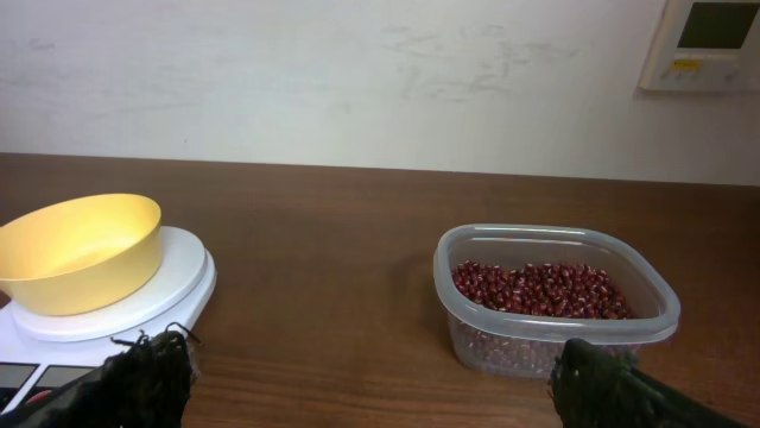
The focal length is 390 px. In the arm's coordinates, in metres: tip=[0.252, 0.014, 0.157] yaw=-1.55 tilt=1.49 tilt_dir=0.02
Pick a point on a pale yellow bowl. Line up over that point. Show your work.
Pale yellow bowl: at (80, 247)
Going straight down, the gripper lands: below the picture
Offset right in the picture ≈ -0.264 m
Offset up in the picture ≈ 0.214 m
Picture right, in the arm's axes = (cos(yaw), sin(yaw)) = (cos(-1.55), sin(-1.55)) = (0.021, -1.000)
Picture up, in the arm's axes = (-sin(yaw), cos(yaw)) = (1.000, 0.021)
Move = offset right · picture right + offset up · picture up = -0.264 · (0.021, -1.000) + 0.214 · (1.000, 0.021) = (0.208, 0.268) m
Goal = tip + move = (0.252, 0.014) + (0.208, 0.268) = (0.460, 0.282) m
Length of the move = √(0.208² + 0.268²) = 0.339 m
Lined up before the move (within 0.02 m)? 0.339 ≥ 0.02, so no
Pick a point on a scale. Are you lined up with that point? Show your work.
Scale: at (54, 346)
Going straight down, the gripper lands: below the picture
Offset right in the picture ≈ -0.230 m
Offset up in the picture ≈ 0.125 m
Picture right, in the arm's axes = (cos(yaw), sin(yaw)) = (cos(-1.55), sin(-1.55)) = (0.021, -1.000)
Picture up, in the arm's axes = (-sin(yaw), cos(yaw)) = (1.000, 0.021)
Move = offset right · picture right + offset up · picture up = -0.230 · (0.021, -1.000) + 0.125 · (1.000, 0.021) = (0.120, 0.233) m
Goal = tip + move = (0.252, 0.014) + (0.120, 0.233) = (0.372, 0.247) m
Length of the move = √(0.120² + 0.233²) = 0.262 m
Lined up (within 0.02 m)? 0.262 ≥ 0.02, so no
